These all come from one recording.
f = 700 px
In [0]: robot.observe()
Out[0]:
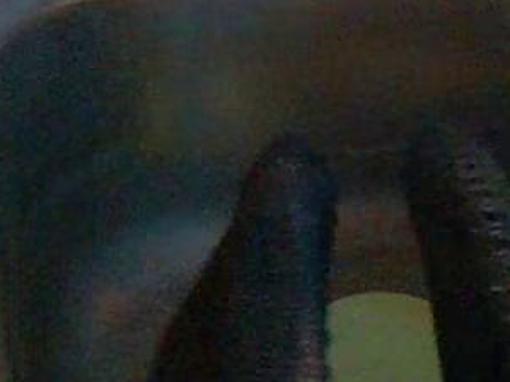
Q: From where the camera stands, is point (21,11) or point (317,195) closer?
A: Point (317,195).
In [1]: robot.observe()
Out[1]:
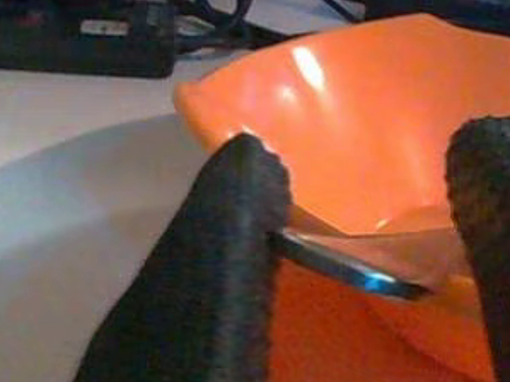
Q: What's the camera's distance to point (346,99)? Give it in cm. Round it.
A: 26 cm.
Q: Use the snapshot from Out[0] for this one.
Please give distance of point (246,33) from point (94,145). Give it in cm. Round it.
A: 10 cm.
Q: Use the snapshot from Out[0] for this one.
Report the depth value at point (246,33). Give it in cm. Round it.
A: 38 cm.
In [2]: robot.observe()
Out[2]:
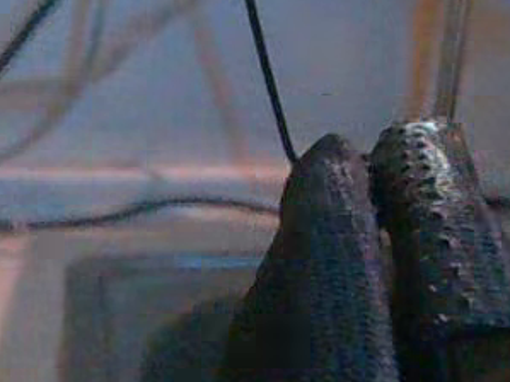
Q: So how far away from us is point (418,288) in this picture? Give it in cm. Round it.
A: 7 cm.
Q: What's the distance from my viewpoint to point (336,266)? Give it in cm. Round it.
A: 7 cm.
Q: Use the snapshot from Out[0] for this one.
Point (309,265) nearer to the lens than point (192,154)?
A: Yes.
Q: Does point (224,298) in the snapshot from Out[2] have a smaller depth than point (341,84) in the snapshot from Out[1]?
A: No.
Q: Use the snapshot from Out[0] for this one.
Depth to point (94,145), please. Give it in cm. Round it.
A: 35 cm.
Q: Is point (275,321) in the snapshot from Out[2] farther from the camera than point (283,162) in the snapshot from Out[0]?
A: No.
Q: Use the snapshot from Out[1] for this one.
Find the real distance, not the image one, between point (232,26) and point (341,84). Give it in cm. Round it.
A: 20 cm.
